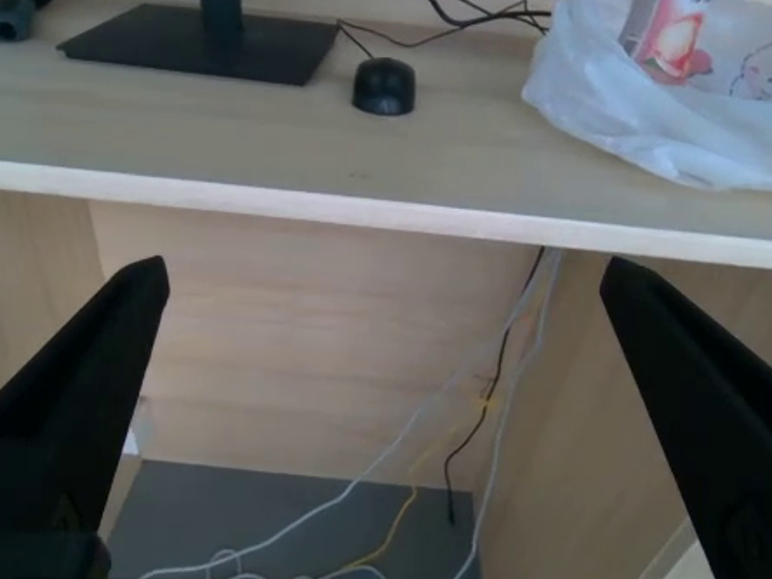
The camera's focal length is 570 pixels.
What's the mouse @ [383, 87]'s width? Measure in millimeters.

47 millimeters

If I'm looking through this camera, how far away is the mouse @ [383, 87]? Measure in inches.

17.1 inches

